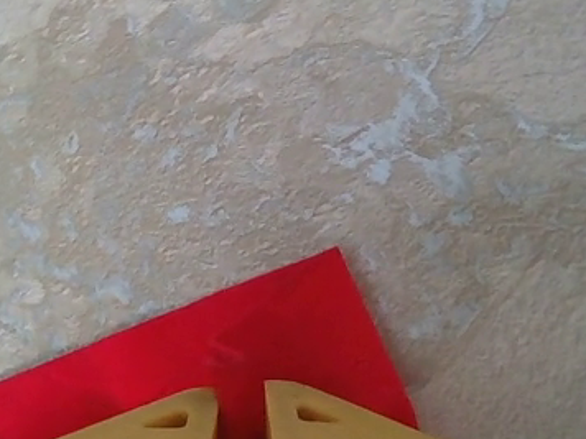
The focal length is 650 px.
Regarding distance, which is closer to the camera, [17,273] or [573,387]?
[573,387]

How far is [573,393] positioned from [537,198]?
2.8 centimetres

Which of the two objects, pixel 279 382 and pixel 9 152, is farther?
pixel 9 152

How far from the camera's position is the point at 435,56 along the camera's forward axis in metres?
0.101

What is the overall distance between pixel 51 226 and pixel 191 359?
38 millimetres

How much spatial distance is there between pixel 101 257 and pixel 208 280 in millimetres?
22

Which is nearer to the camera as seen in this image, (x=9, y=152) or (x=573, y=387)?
(x=573, y=387)

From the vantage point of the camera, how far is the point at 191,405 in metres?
0.084

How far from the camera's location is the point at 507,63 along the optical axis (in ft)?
0.323

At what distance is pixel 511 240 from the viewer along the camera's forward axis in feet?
0.319

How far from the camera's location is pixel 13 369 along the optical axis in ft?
0.396

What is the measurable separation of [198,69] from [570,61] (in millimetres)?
59

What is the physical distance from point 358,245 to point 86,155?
0.176ft

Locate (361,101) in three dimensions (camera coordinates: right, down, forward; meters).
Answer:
(0.011, -0.019, 0.104)

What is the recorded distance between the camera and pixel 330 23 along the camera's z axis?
4.19 inches

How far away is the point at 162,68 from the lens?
0.377ft

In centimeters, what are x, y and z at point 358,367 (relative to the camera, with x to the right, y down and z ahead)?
(1.0, 2.2, 10.0)

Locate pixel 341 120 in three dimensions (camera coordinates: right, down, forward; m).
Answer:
(0.008, -0.016, 0.105)

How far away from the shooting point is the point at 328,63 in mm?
106

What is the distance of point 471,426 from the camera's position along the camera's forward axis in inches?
3.85

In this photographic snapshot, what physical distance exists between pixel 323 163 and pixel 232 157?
0.016m
